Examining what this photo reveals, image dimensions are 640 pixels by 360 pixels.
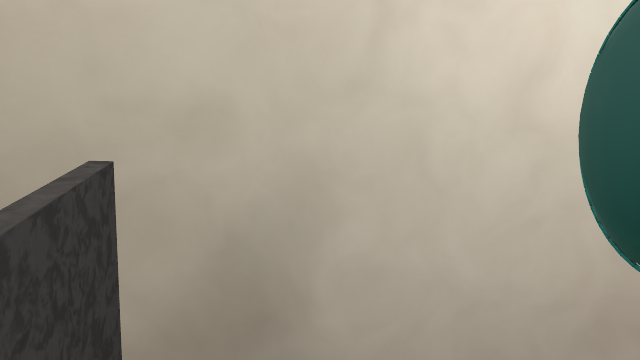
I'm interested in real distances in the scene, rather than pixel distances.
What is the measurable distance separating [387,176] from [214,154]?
0.67 meters

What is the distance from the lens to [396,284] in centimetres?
214.2

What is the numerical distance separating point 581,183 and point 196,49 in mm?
1614

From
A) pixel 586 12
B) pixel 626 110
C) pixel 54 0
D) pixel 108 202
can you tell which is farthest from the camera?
pixel 586 12

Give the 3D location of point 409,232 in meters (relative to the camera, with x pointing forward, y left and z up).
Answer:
(2.099, -0.361, -0.212)

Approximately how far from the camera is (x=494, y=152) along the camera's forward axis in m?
2.07

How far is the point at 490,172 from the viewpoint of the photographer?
208.3 centimetres

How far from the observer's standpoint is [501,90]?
2.02 m

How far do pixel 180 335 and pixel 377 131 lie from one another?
1126 mm

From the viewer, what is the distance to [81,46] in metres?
1.81

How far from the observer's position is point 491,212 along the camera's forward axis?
2.12 metres

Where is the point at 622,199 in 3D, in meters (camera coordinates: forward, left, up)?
(0.647, -0.376, -0.024)

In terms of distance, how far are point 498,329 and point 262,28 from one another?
5.188 feet

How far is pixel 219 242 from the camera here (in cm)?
202.0

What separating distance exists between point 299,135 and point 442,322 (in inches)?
39.51

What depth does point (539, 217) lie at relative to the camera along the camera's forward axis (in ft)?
7.05

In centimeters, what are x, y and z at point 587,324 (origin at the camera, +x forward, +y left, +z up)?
(228.6, -117.5, -63.5)

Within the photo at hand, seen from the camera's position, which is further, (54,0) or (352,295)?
(352,295)

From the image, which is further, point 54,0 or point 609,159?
point 54,0

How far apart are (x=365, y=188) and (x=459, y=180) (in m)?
0.38

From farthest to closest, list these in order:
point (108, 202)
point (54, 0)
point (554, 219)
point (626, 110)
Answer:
point (554, 219) → point (54, 0) → point (108, 202) → point (626, 110)

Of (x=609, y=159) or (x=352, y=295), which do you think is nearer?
(x=609, y=159)

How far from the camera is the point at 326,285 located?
2.11 meters
